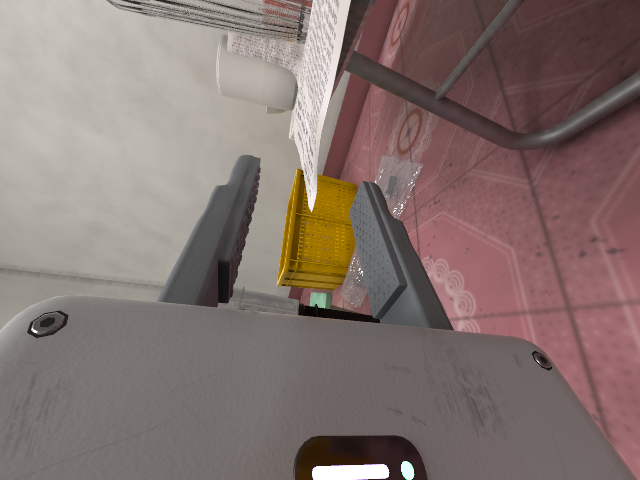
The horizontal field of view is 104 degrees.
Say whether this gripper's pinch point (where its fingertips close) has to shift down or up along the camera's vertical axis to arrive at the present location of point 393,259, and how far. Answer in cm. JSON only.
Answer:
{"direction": "down", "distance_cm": 4.2}

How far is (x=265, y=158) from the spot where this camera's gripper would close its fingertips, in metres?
1.24

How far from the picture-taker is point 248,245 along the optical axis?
1.65 meters

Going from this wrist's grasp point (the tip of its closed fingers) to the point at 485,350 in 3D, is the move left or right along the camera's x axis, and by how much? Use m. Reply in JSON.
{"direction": "right", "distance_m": 0.043}

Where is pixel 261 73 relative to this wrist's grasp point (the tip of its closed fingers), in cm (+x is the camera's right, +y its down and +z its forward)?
(-7.4, -19.5, 20.2)

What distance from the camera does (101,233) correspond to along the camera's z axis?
1.53 m

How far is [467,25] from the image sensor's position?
1.689 ft

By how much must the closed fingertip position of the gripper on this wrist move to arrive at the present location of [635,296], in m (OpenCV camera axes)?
(0.290, 0.085, 0.082)

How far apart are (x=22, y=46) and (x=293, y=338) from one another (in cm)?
165.1

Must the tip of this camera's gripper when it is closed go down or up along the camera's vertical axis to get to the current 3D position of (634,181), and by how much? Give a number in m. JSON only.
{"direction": "up", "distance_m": 0.021}

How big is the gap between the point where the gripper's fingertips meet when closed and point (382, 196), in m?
0.04

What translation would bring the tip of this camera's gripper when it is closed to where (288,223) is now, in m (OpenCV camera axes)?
(-0.147, -0.046, 1.076)

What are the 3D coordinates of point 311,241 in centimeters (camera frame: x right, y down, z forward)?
(-3.1, 0.5, 90.7)

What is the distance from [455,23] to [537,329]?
2.119 ft

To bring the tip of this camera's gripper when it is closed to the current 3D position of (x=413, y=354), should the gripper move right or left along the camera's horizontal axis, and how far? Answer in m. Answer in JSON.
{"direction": "right", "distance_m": 0.025}

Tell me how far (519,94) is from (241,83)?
0.41 m

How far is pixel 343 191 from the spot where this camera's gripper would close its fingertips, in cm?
99.8

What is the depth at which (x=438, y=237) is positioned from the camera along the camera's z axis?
1.632ft

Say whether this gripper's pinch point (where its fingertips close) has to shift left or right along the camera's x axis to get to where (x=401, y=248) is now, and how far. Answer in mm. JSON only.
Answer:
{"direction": "right", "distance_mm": 38}

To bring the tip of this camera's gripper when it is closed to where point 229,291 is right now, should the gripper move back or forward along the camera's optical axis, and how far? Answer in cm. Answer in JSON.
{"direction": "back", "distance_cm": 6.0}
